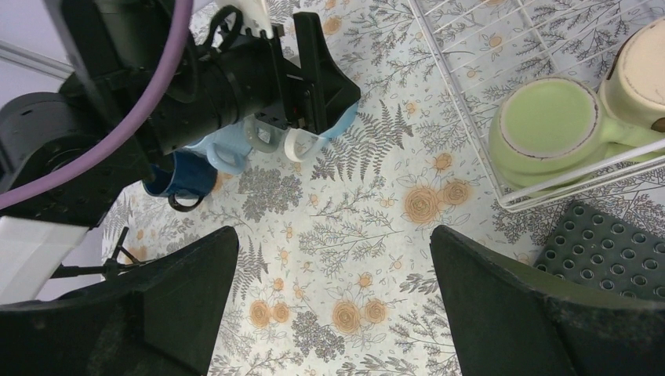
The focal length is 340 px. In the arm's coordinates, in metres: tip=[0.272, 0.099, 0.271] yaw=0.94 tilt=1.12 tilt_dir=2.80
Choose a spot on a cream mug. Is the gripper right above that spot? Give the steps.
Cream mug: pixel (640, 70)
Spot straight below the gripper: (460, 242)
Gap right in the picture ~ 0.141 m
Gap up in the picture ~ 0.103 m
Picture right, in the arm's axes = (cos(yaw), sin(yaw)) = (cos(0.94), sin(0.94)) = (0.590, 0.808)
Picture up, in the arm's axes = (-sin(yaw), cos(yaw)) = (-0.808, 0.590)
Move = gap right * picture right + gap up * picture up = 0.141 * (0.590, 0.808) + 0.103 * (-0.808, 0.590) = (0.000, 0.175) m
New position = tip + move = (0.272, 0.099) + (0.000, 0.175) = (0.272, 0.274) m
Distance to move = sqrt(0.000**2 + 0.175**2) = 0.175 m
Lined up (within 0.02 m)? 0.175 >= 0.02, so no
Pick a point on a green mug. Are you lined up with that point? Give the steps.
Green mug: pixel (549, 125)
Spot straight below the gripper: (460, 242)
Gap right in the picture ~ 0.089 m
Gap up in the picture ~ 0.070 m
Picture right, in the arm's axes = (cos(yaw), sin(yaw)) = (cos(0.94), sin(0.94)) = (0.590, 0.808)
Picture up, in the arm's axes = (-sin(yaw), cos(yaw)) = (-0.808, 0.590)
Move = gap right * picture right + gap up * picture up = 0.089 * (0.590, 0.808) + 0.070 * (-0.808, 0.590) = (-0.004, 0.113) m
New position = tip + move = (0.272, 0.099) + (-0.004, 0.113) = (0.268, 0.212) m
Distance to move = sqrt((-0.004)**2 + 0.113**2) = 0.113 m
Lined up (within 0.02 m)? 0.113 >= 0.02, so no
